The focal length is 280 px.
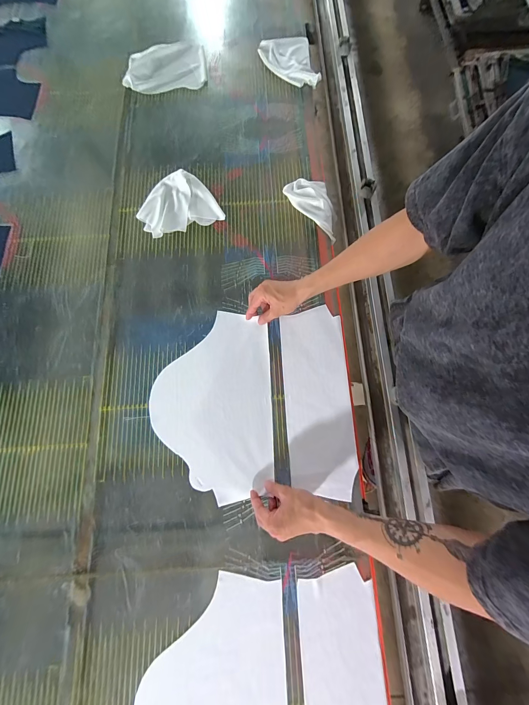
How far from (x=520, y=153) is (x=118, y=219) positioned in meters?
0.784

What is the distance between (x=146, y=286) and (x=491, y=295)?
25.06 inches

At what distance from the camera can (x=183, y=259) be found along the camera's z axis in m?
0.677

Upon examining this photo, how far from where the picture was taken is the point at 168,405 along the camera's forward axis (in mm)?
612

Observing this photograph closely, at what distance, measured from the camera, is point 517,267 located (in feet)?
0.726

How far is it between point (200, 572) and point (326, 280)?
1.974 feet

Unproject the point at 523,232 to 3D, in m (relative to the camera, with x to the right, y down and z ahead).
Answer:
(0.213, -0.099, 0.213)

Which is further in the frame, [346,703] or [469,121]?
[469,121]

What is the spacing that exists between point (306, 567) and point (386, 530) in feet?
0.752

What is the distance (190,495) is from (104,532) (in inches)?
6.95

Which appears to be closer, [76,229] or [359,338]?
[359,338]

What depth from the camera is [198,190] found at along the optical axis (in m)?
0.708

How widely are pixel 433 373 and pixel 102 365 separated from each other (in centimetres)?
65.5

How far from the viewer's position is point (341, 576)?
21.54 inches

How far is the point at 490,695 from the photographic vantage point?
1.120 meters

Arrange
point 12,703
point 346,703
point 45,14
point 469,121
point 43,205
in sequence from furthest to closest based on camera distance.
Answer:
1. point 469,121
2. point 45,14
3. point 43,205
4. point 12,703
5. point 346,703

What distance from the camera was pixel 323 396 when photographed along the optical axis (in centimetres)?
60.6

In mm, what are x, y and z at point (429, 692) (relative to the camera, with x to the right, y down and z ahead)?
(283, 573, 509)

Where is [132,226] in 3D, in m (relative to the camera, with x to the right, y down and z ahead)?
(-0.332, -0.324, 0.707)

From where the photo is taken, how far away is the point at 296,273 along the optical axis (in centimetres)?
66.0

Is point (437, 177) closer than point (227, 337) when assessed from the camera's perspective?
Yes

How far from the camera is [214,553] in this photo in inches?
22.96

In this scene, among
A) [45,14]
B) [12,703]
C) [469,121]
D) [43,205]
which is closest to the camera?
[12,703]
